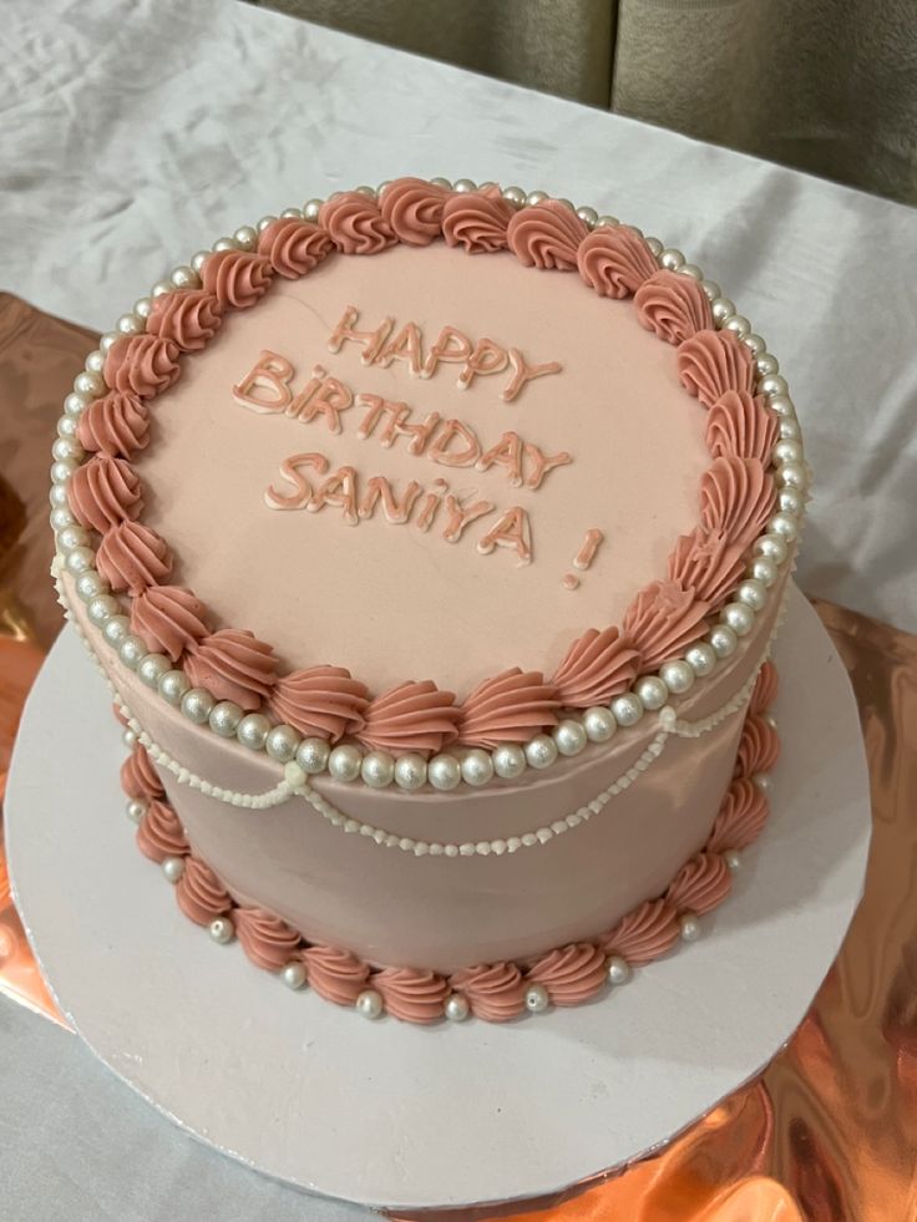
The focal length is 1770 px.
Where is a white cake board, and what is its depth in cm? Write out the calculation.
Location: (399, 1073)
Edge pixels: (50, 985), (822, 973)
Apparent span = √((822 - 50)² + (985 - 973)²) = 772 px
True span ≈ 21.1 cm
Distance = focal length × true span / apparent span = 1770 × 21.1 / 772 = 48.4 cm
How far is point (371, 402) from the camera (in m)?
0.468
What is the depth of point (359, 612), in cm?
43.2
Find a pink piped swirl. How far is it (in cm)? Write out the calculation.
Location: (508, 709)
Edge pixels: (459, 730), (556, 688)
Apparent span = √((556 - 459)² + (730 - 688)²) = 106 px
True span ≈ 2.5 cm
Distance = focal length × true span / apparent span = 1770 × 2.5 / 106 = 41.7 cm
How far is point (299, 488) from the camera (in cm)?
45.3
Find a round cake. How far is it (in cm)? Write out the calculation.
Location: (437, 589)
Edge pixels: (388, 184), (494, 1019)
Apparent span = √((494 - 388)² + (1019 - 184)²) = 842 px
True span ≈ 21.6 cm
Distance = focal length × true span / apparent span = 1770 × 21.6 / 842 = 45.4 cm
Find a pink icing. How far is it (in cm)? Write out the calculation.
Location: (320, 701)
Edge pixels: (270, 696), (365, 706)
Apparent span = √((365 - 270)² + (706 - 696)²) = 96 px
True span ≈ 2.2 cm
Distance = focal length × true span / apparent span = 1770 × 2.2 / 96 = 40.6 cm
